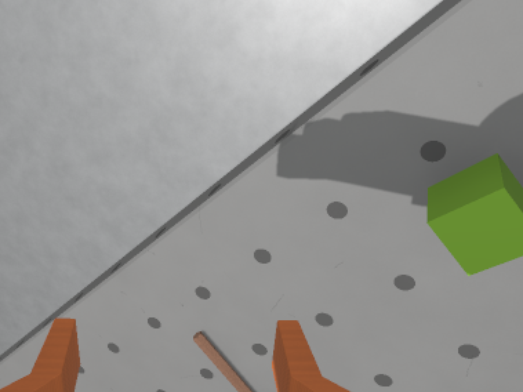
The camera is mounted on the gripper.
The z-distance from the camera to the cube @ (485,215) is 21.7 centimeters.
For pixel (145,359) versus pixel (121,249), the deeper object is pixel (121,249).
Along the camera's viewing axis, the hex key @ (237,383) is 33.9 centimeters out.
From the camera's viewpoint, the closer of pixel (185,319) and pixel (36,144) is pixel (185,319).
